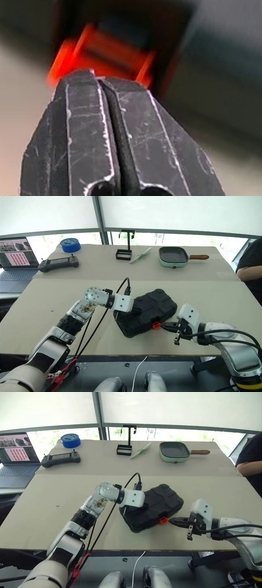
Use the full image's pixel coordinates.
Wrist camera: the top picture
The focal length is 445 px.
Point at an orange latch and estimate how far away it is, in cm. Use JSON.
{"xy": [101, 50], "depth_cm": 12.7}
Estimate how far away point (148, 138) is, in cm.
6.9
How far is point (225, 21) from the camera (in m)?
0.117
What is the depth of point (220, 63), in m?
0.117
